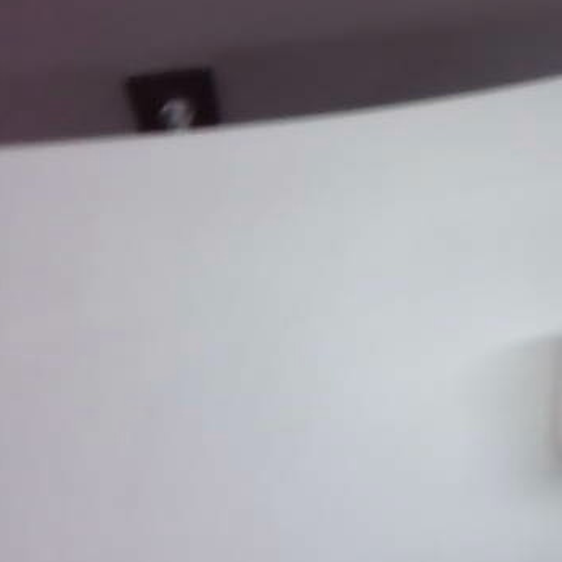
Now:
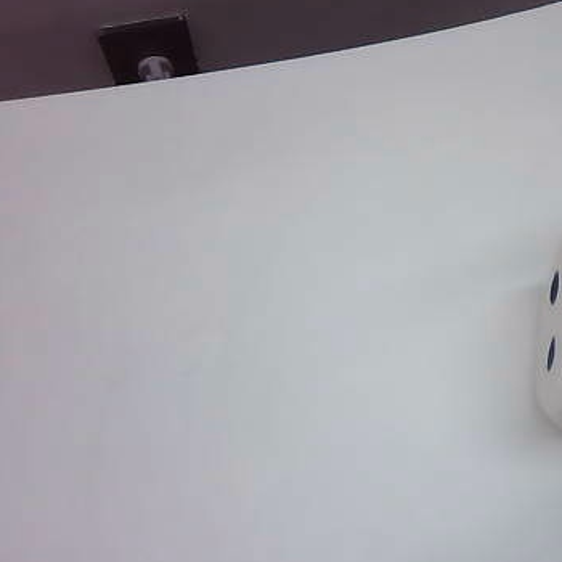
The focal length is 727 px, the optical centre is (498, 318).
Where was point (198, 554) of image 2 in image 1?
out of view
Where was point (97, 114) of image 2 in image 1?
[144, 160]
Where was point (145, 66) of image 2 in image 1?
[167, 113]
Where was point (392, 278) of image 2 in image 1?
[420, 322]
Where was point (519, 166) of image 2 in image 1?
[540, 219]
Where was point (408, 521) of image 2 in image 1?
[434, 556]
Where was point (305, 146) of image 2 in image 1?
[340, 195]
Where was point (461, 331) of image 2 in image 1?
[485, 374]
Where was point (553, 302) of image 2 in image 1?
out of view
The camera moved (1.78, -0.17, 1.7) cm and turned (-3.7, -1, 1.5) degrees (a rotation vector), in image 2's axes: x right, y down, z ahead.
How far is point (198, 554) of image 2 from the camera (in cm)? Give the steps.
In image 1: out of view, so can't triangulate
Depth by eye ~ 28.4 cm
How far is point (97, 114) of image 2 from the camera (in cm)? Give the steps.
In image 1: (144, 160)
Lens distortion: small
With the camera's turn undone = (144, 160) rotated by (3.7, 1, -1.5) degrees = (149, 121)
Shift in x = 149 - 97 = 52 px
Pixels from centre = 149 - 498 = -349 px
Depth = (focal length * move right - pixels from centre * move ahead) / shift = (727 * 1.78 - (-349) * 1.7) / 52 = (1294.06 - (-593.3)) / 52 = 1887.36 / 52 = 36.3 cm
